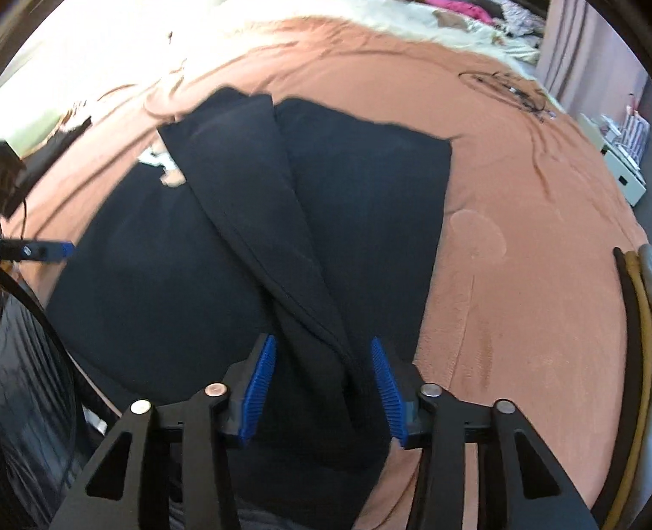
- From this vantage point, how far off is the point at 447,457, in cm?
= 5.0
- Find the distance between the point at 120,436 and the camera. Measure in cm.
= 4.8
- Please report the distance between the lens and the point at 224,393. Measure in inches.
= 2.9
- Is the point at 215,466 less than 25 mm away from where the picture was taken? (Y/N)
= N.
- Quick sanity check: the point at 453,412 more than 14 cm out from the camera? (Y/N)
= N.
